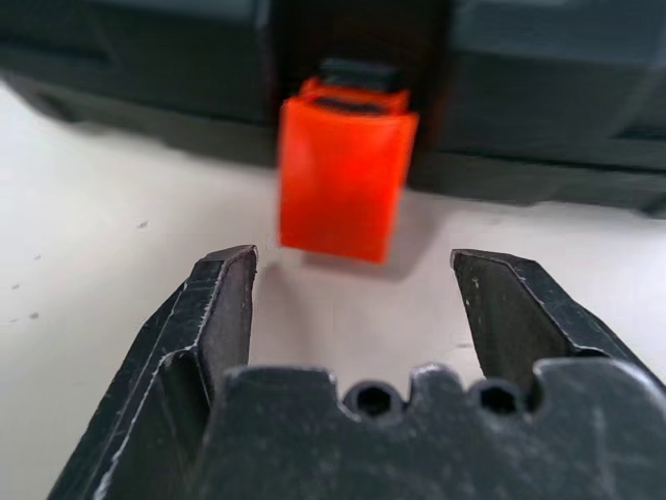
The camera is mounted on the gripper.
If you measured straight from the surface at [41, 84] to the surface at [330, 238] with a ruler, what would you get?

Between the surface at [41, 84] and the surface at [330, 238], the distance is 9.1 cm.

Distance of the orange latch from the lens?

The distance from the camera to the orange latch is 9.4 cm.

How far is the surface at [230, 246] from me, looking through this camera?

Measured from the camera, the surface at [230, 246] is 11.9 cm away.

